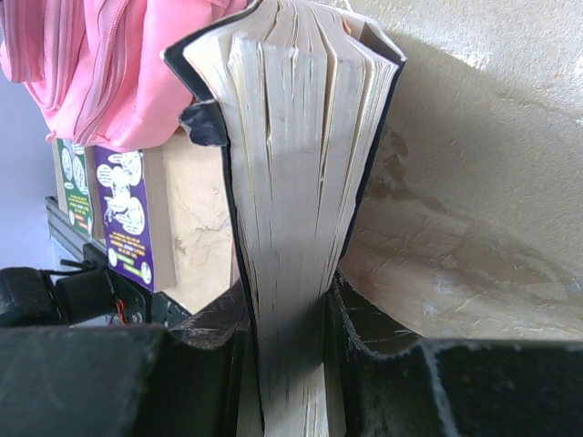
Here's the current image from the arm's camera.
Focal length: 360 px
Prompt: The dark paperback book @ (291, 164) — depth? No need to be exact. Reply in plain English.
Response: That's 83 millimeters.

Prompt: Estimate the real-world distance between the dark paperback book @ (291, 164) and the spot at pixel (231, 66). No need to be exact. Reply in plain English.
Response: That's roughly 24 millimeters.

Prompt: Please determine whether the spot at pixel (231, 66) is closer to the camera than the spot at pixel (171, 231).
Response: Yes

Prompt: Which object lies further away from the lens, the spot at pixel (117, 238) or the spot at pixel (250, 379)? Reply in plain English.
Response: That would be the spot at pixel (117, 238).

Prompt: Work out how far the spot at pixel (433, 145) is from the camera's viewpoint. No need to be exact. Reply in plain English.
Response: About 180 millimeters.

